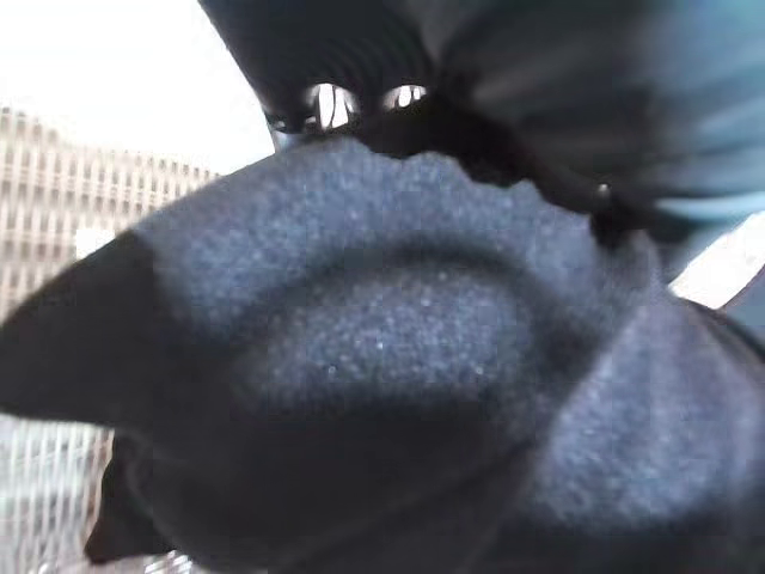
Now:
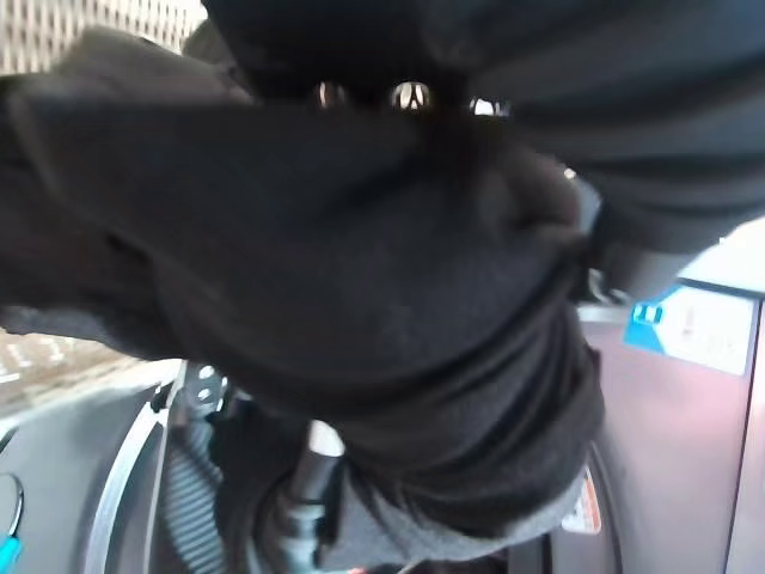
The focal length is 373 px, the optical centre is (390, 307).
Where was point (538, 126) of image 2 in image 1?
on the gripper
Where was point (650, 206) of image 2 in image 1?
on the gripper
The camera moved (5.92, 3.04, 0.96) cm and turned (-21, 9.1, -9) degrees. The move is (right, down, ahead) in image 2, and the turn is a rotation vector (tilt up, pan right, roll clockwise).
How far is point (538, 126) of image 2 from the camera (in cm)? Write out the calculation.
Match in image 1: it moves with the camera, so can't triangulate
Depth ≈ 5.9 cm
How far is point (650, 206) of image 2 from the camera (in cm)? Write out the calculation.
Match in image 1: it moves with the camera, so can't triangulate
Depth ≈ 6.3 cm
